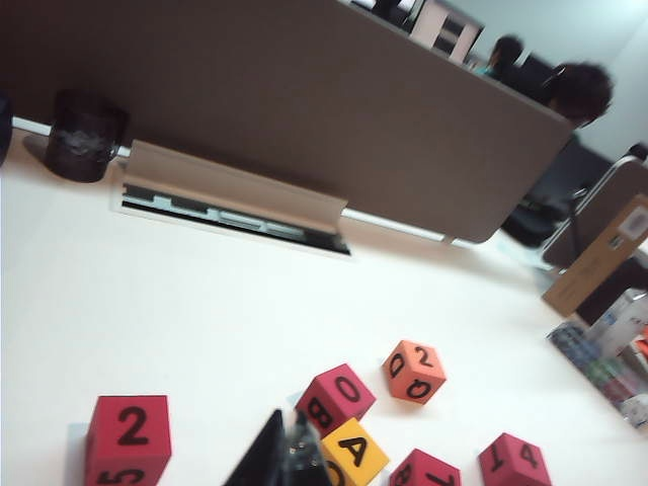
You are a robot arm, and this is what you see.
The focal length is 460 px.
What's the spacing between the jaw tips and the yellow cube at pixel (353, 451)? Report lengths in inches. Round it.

around 14 in

